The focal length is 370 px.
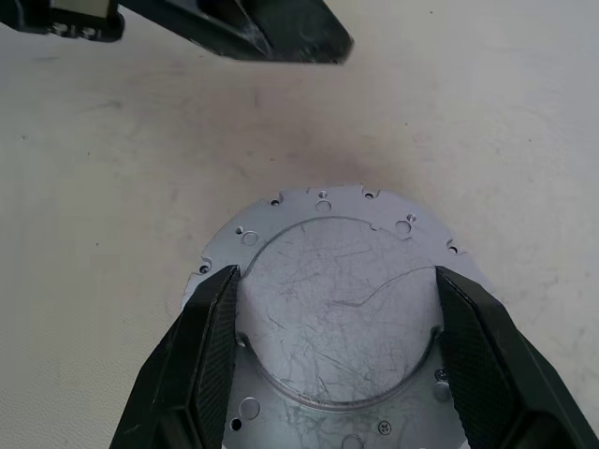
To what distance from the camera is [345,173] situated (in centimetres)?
16.9

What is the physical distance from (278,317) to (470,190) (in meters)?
0.113

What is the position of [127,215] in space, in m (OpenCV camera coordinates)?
(-0.072, -0.002, 0.158)

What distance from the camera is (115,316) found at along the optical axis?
13.6 centimetres

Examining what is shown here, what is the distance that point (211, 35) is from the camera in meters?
0.089

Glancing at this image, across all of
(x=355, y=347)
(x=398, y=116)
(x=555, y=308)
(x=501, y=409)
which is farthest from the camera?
(x=398, y=116)

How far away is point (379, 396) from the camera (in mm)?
87

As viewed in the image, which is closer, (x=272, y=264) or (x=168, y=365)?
(x=168, y=365)

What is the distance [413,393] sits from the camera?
8.8 centimetres

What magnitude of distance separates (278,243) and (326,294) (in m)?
0.020

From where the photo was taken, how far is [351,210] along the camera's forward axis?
113 mm

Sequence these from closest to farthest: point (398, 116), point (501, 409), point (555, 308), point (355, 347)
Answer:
1. point (501, 409)
2. point (355, 347)
3. point (555, 308)
4. point (398, 116)

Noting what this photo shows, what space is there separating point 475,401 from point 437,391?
0.015 metres

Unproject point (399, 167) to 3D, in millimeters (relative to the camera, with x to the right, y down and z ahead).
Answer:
(48, -24, 170)

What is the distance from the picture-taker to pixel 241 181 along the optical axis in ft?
0.548

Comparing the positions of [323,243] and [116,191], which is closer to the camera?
[323,243]

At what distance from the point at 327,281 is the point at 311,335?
1.5cm

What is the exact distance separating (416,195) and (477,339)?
9.5 centimetres

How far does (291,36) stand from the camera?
83mm

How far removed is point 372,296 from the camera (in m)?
0.100

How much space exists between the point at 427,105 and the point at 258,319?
0.487ft

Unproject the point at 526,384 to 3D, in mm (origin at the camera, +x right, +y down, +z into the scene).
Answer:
(41, 29, 64)

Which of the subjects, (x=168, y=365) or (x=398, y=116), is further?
(x=398, y=116)
